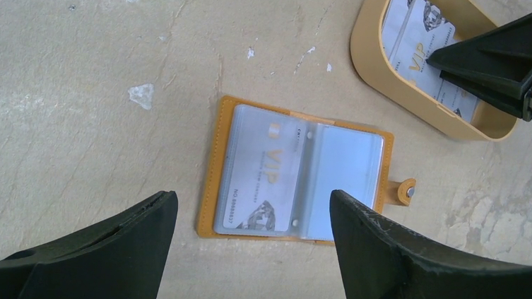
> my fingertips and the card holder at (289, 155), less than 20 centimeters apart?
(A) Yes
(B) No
A
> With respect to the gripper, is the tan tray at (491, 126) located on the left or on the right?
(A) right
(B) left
A
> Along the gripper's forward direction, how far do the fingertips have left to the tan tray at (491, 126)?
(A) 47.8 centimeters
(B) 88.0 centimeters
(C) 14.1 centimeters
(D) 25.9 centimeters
C
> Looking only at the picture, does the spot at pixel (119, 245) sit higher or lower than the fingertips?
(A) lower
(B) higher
A
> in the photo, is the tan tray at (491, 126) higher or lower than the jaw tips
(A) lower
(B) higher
B
